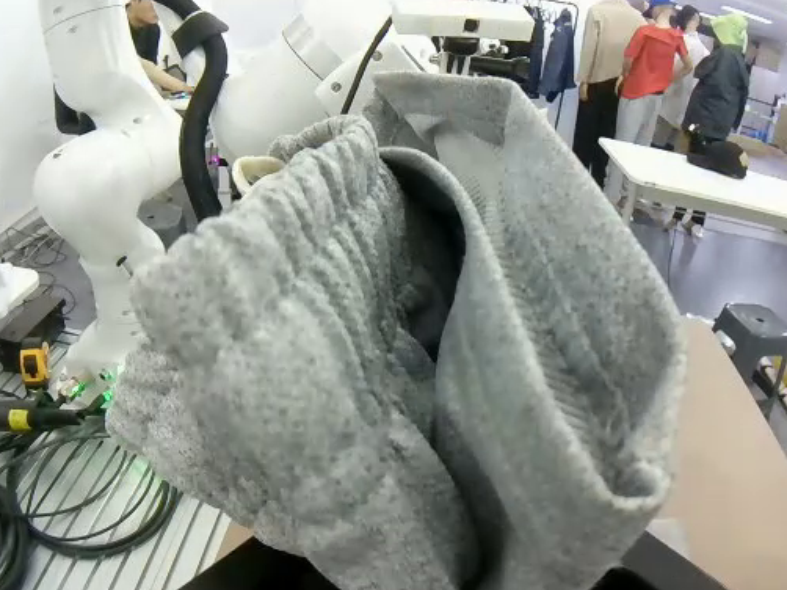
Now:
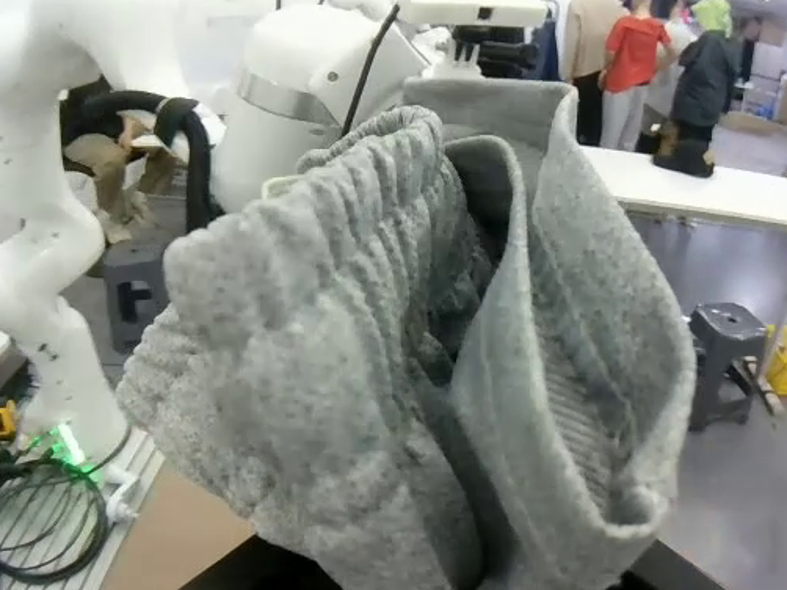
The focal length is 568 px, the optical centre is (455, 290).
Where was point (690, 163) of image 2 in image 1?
[724, 165]
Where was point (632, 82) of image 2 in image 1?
[648, 90]
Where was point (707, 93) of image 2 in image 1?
[721, 106]
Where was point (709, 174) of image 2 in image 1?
[742, 176]
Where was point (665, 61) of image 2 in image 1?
[681, 73]
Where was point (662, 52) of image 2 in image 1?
[679, 63]
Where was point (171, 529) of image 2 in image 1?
hidden
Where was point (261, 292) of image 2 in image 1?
moved
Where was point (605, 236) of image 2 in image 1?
moved
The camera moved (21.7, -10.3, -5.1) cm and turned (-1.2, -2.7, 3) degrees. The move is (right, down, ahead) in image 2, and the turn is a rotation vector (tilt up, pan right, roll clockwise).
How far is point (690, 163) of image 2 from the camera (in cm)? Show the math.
Same point in image 1: (724, 165)
Lens distortion: too large to triangulate
Depth ~ 193.8 cm
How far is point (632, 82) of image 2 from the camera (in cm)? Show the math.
Same point in image 1: (648, 90)
Lens distortion: too large to triangulate
Depth ~ 350.8 cm
